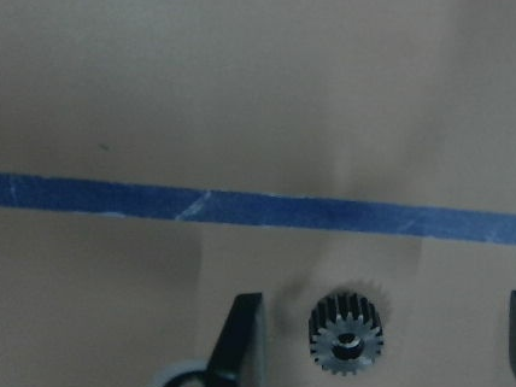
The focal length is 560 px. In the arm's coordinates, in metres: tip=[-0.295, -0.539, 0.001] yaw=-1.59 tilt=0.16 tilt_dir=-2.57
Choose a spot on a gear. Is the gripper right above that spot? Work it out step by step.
Gear: pixel (345, 324)
Spot straight below the gripper: (380, 301)
Offset right in the image ≈ -0.011 m
Offset up in the image ≈ -0.002 m
Image right, in the arm's axes = (cos(yaw), sin(yaw)) = (cos(-1.59), sin(-1.59)) = (-0.019, -1.000)
Image up, in the arm's axes = (-sin(yaw), cos(yaw)) = (1.000, -0.019)
Move = offset right × image right + offset up × image up = -0.011 × (-0.019, -1.000) + (-0.002) × (1.000, -0.019) = (-0.002, 0.011) m
Goal = tip + move = (-0.295, -0.539) + (-0.002, 0.011) = (-0.297, -0.528) m
Length of the move = √((-0.002)² + 0.011²) = 0.011 m
Lined up (within 0.02 m)? 0.011 < 0.02, so yes
